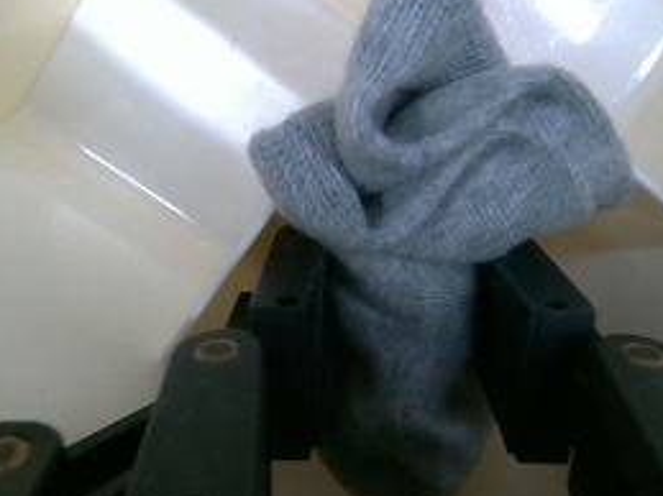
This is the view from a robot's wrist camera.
Depth estimate for the spot at (300, 279), please.
A: 8.0 centimetres
B: 5.4 centimetres
A
From where the camera stands, is the spot at (377, 338) or the spot at (259, 400) closer?
A: the spot at (377, 338)
B: the spot at (259, 400)
B
Is the camera closer to the spot at (323, 147) than to the spot at (165, 111)?
A: Yes
B: No
A
Estimate the camera's range to the crumpled grey sock seen at (439, 170).
A: 2.6 centimetres
B: 7.6 centimetres
C: 4.5 centimetres
B
Range to the spot at (346, 157)?
A: 4.5 centimetres
B: 14.0 centimetres
C: 8.0 centimetres
D: 24.5 centimetres
C
Tell me how far into the scene the spot at (618, 175) sits, measured from the camera.
A: 1.9 centimetres
B: 7.0 centimetres
C: 4.5 centimetres
D: 2.9 centimetres
B
